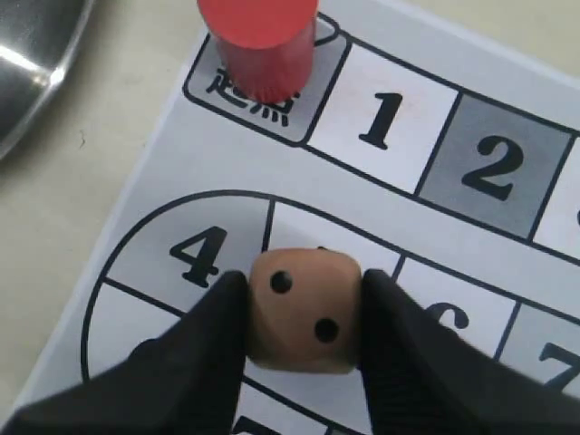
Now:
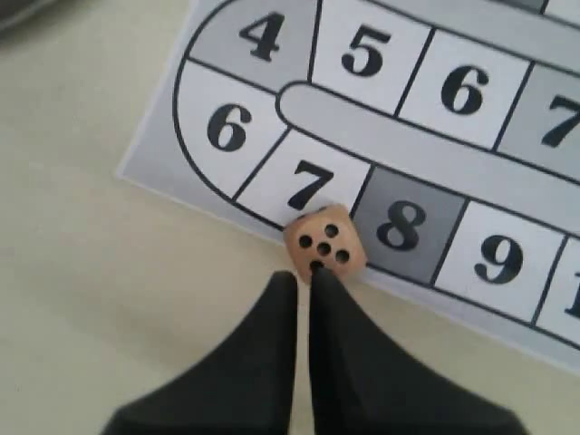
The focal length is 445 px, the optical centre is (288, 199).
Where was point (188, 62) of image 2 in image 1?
[104, 284]
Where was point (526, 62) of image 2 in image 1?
[513, 300]
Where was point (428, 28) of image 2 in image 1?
[398, 254]
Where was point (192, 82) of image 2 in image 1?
[108, 312]
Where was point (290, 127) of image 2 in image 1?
hidden
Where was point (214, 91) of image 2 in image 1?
[135, 324]
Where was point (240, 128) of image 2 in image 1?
hidden
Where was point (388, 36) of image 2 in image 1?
hidden
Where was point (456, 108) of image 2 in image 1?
hidden
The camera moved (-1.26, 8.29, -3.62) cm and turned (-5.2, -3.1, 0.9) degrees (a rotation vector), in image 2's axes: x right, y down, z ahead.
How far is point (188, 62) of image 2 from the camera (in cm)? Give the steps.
Match in image 1: (104, 284)
Lens distortion: small
With the camera's turn undone = (104, 284) rotated by (5.2, 3.1, -0.9) degrees = (135, 244)
Parallax in y = 244 − 62 = 182 px
Pixels from centre = 244 − 199 = 45 px
Depth = (focal length × move down − pixels from centre × move ahead) / parallax = (445 × 8.29 − 45 × (-3.62)) / 182 = (3689.05 − (-162.9)) / 182 = 3851.95 / 182 = 21.2 cm
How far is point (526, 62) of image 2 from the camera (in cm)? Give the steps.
Match in image 1: (513, 300)
Lens distortion: small
With the camera's turn undone = (513, 300) rotated by (5.2, 3.1, -0.9) degrees = (541, 257)
Parallax in y = 257 − 62 = 195 px
Pixels from centre = 257 − 199 = 58 px
Depth = (focal length × move down − pixels from centre × move ahead) / parallax = (445 × 8.29 − 58 × (-3.62)) / 195 = (3689.05 − (-209.96)) / 195 = 3899.01 / 195 = 20.0 cm
